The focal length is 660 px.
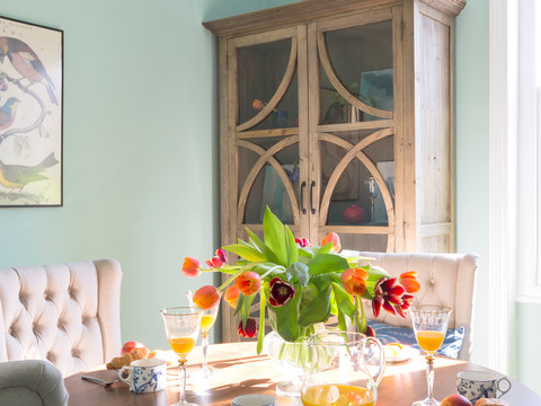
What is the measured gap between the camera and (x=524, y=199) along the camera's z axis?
2828 mm

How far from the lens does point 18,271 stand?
6.44 ft

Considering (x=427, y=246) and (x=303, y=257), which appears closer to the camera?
(x=303, y=257)

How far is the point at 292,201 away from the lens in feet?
9.95

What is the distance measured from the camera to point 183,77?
10.5 feet

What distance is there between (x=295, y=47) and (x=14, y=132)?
1230 millimetres

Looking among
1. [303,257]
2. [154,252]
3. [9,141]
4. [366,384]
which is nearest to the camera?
[366,384]

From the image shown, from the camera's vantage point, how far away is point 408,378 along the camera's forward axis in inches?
62.6

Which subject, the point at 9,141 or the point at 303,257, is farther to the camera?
the point at 9,141

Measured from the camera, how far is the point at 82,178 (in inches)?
109

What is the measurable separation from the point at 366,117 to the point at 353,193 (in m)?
0.33

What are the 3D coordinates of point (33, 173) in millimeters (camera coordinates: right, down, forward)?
(-869, -112, 2576)

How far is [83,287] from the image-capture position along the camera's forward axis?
2104 mm

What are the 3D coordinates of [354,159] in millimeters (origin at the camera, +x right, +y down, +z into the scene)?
(366, -187, 2823)

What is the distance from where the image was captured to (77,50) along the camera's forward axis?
275cm

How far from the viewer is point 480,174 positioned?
9.26 ft

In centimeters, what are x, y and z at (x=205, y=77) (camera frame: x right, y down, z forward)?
(-31, -62, 330)

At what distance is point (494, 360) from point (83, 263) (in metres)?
1.72

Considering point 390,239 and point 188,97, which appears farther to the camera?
point 188,97

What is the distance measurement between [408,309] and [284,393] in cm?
34

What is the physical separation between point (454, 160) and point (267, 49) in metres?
1.03

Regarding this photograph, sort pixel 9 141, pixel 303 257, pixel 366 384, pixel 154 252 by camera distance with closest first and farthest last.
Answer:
pixel 366 384, pixel 303 257, pixel 9 141, pixel 154 252

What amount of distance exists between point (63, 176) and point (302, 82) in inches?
42.4
